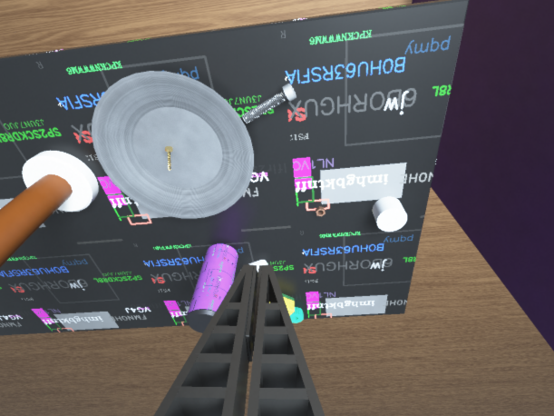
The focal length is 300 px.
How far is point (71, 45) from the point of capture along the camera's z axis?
1.093m

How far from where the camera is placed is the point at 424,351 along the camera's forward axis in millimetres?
2232

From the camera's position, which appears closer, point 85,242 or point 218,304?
point 218,304

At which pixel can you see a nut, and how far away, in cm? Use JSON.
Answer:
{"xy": [320, 209], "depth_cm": 44.3}

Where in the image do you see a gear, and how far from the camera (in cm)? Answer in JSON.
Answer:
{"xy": [296, 315], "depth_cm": 58.4}

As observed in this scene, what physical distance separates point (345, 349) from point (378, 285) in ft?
6.386

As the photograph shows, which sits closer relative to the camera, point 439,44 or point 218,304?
point 439,44

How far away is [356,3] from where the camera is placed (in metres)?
0.989

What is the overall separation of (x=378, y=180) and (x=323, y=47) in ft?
0.625

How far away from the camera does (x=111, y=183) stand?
43.4 centimetres

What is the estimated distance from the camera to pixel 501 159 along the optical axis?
1.989 feet

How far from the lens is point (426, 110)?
0.360m

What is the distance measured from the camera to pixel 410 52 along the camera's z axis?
324 millimetres

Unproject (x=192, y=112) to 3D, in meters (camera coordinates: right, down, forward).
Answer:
(-0.103, -0.117, 0.366)

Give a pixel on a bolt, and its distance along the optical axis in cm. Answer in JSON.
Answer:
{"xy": [270, 104], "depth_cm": 34.8}

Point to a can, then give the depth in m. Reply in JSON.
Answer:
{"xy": [211, 285], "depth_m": 0.422}

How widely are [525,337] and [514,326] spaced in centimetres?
18.7

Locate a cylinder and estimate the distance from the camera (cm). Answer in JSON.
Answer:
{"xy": [389, 213], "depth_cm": 41.7}

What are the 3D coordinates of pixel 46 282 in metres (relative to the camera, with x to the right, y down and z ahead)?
(-0.431, 0.139, 0.566)

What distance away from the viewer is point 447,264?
169.2cm

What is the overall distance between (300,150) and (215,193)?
135 millimetres

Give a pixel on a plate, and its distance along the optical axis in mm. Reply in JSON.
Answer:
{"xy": [182, 126], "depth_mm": 377}

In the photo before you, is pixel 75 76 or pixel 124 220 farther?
pixel 124 220
